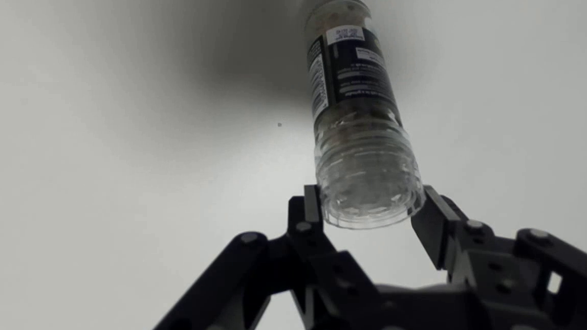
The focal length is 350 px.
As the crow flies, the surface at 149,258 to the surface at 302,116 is 15.9 centimetres.
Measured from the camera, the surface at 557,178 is 29.4 centimetres away.
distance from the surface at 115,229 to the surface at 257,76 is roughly 15.2 centimetres
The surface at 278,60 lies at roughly 23.5 centimetres from the camera.
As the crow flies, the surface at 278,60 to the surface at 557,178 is 25.6 centimetres.
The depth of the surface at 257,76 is 23.7 centimetres.
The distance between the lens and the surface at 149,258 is 27.0 centimetres.
